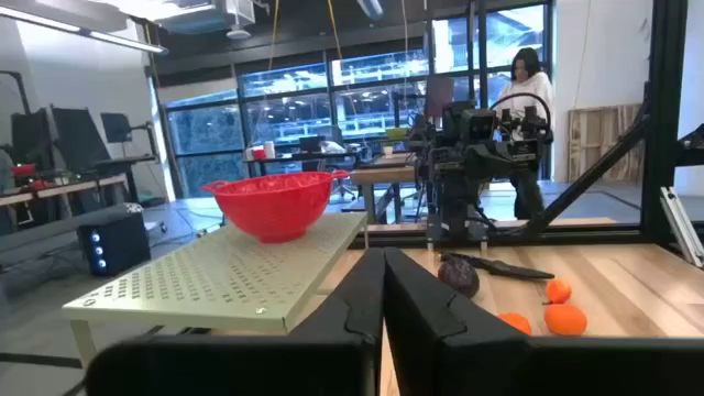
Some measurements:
Looking at the spot at pixel (190, 221) and the spot at pixel (369, 308), what sits nearer the lens is the spot at pixel (369, 308).
The distance from the spot at pixel (370, 237) to the spot at pixel (482, 246) is 0.25 m.
From the lens, the spot at pixel (370, 237) is about 0.83 m away.
Looking at the spot at pixel (265, 100) and the spot at pixel (61, 371), the one further back is the spot at pixel (265, 100).
